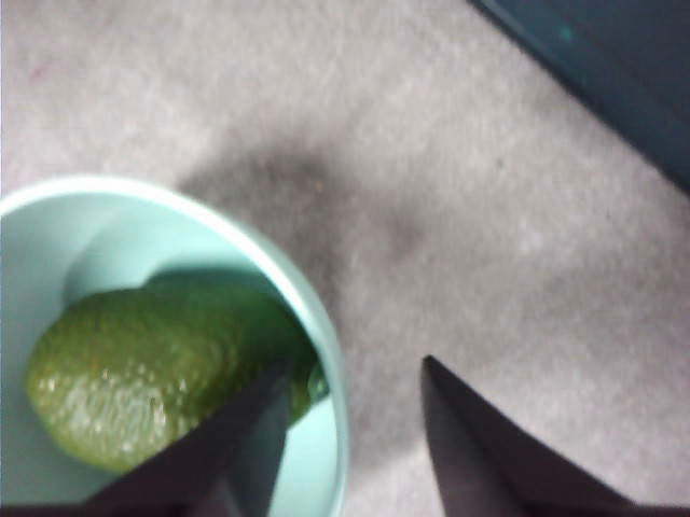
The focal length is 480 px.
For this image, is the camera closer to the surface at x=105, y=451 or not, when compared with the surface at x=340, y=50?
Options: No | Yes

Yes

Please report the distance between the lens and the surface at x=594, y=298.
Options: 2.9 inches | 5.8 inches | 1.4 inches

5.8 inches

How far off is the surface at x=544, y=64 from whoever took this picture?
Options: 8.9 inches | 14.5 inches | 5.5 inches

5.5 inches

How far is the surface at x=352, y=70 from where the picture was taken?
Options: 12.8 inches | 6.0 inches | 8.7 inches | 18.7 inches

6.0 inches

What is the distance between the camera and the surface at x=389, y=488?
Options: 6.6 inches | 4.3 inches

6.6 inches

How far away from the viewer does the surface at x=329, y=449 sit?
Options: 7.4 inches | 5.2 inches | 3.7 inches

5.2 inches

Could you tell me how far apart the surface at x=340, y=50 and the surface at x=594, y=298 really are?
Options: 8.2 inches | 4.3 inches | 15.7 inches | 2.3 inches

4.3 inches

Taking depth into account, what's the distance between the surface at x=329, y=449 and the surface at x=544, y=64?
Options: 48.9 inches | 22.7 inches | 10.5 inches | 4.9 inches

4.9 inches

